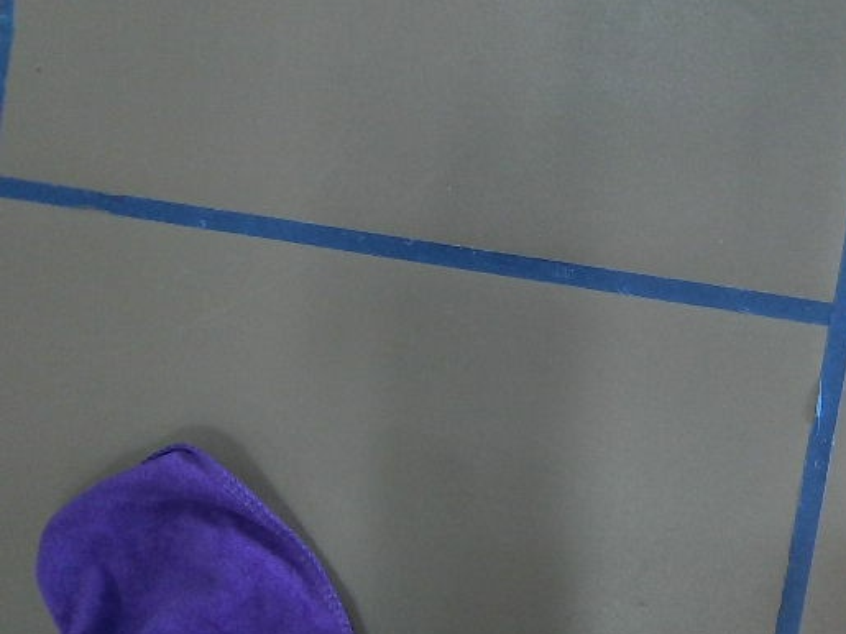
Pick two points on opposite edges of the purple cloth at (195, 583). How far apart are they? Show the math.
Physical span ≈ 13.9 cm
Edge pixels: (40, 583), (331, 583)
Apparent span = 331 - 40 = 291 px
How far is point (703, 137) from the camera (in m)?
0.326
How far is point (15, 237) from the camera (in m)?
0.359
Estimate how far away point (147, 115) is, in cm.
35.1
